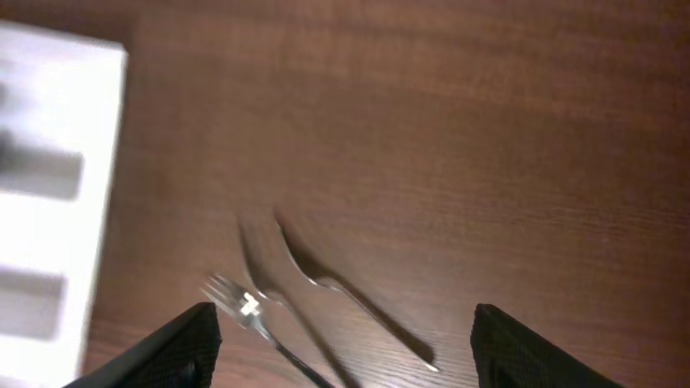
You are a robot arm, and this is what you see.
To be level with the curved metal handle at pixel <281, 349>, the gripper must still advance 15.0 centimeters.
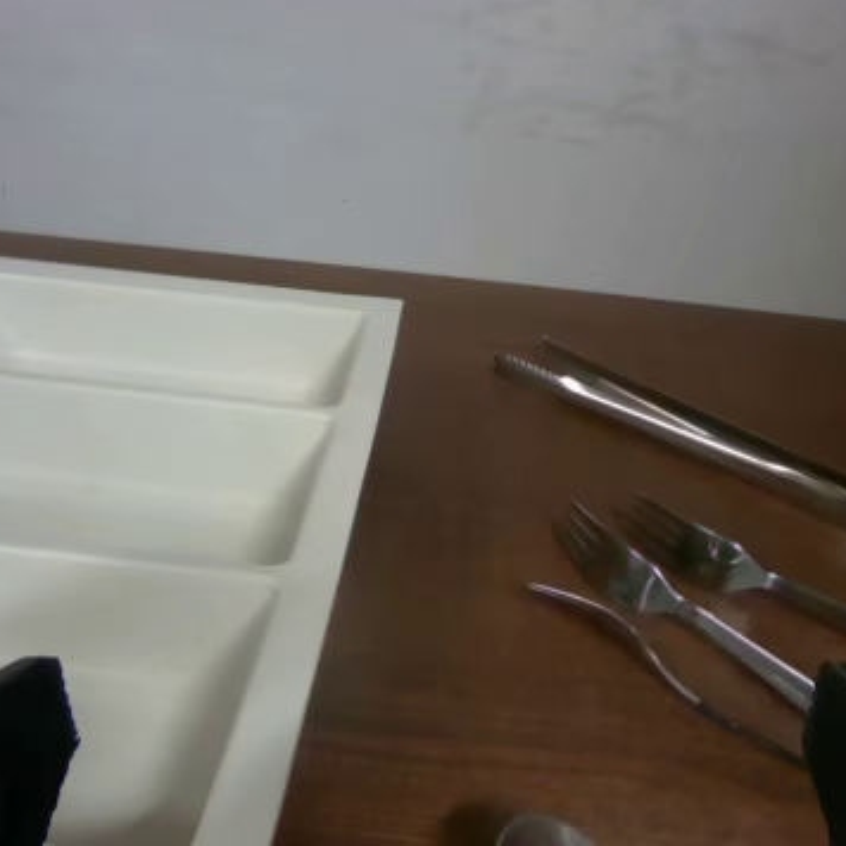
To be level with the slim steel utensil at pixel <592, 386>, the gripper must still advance 36.3 centimeters.
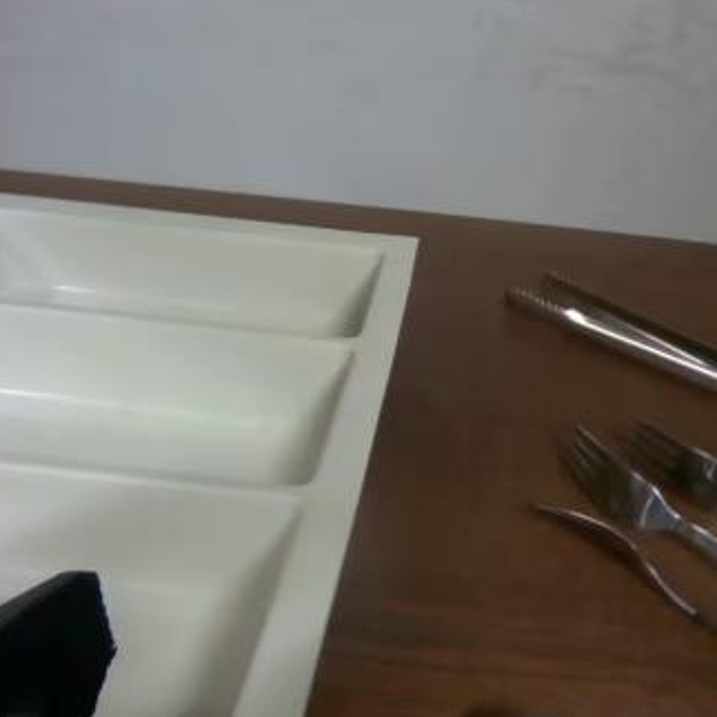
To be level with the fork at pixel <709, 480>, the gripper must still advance 21.3 centimeters.
